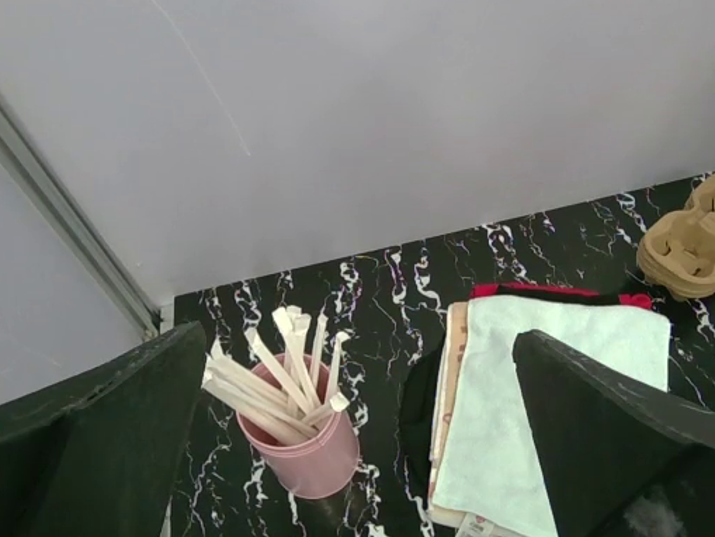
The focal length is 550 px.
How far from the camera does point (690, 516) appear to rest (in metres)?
0.070

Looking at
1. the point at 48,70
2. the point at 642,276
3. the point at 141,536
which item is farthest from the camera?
the point at 642,276

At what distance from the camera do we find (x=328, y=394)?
21.48 inches

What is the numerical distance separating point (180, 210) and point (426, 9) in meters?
0.392

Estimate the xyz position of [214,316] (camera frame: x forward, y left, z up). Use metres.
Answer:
(0.817, 0.212, -0.072)

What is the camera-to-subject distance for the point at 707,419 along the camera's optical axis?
85 millimetres

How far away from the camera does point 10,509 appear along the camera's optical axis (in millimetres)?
70

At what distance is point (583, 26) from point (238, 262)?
0.552 m

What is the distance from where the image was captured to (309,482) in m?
0.599

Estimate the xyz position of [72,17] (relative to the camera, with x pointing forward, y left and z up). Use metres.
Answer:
(0.516, 0.269, 0.237)

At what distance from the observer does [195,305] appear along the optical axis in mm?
835

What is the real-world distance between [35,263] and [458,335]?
500 mm

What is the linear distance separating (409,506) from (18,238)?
0.516 metres

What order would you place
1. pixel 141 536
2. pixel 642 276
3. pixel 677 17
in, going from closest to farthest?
pixel 141 536 < pixel 677 17 < pixel 642 276

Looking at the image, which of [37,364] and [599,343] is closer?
[37,364]

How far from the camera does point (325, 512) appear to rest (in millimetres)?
623

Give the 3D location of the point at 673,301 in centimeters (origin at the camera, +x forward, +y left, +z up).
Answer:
(73.2, -43.0, -4.5)

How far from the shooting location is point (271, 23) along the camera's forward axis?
55.6 centimetres

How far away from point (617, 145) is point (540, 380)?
76.5cm

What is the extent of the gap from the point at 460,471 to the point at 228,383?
273 millimetres

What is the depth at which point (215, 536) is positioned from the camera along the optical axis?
2.041 ft

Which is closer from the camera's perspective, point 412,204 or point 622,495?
point 622,495

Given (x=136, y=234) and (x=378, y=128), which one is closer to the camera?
(x=378, y=128)
